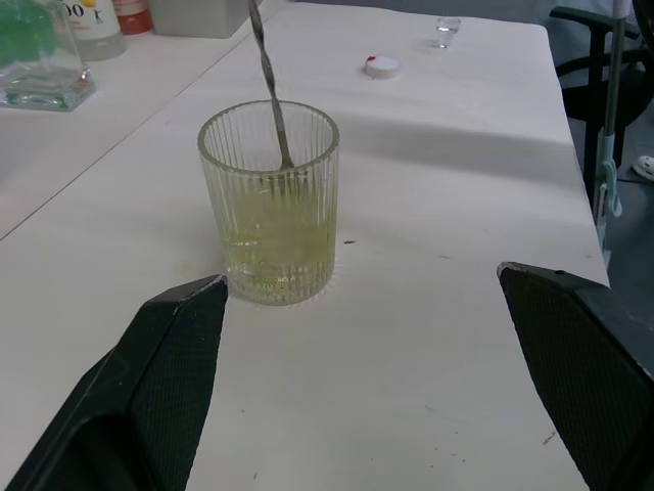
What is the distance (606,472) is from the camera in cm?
6.5

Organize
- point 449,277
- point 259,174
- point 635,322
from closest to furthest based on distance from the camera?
point 635,322, point 259,174, point 449,277

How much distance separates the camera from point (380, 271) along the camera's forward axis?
0.26m

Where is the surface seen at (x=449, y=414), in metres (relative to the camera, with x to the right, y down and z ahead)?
(0.060, 0.084, 0.195)

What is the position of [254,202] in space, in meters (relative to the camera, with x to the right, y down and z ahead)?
(-0.033, -0.019, 0.182)

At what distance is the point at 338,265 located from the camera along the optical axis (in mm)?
263

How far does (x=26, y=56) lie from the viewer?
1.160ft

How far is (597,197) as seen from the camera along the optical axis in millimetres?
1012

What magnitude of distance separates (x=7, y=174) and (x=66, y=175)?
0.167 ft

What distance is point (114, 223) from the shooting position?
28.9 cm

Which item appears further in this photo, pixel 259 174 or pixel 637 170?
pixel 637 170

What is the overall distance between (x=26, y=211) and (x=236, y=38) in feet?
1.18

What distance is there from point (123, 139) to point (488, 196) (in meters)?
0.32

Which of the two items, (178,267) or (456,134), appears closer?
(178,267)

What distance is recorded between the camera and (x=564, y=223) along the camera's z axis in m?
0.29

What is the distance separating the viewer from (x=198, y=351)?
80 mm

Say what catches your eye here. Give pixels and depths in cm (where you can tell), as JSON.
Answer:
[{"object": "small white cap", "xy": [382, 67], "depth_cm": 45.2}, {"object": "glass", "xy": [271, 198]}]
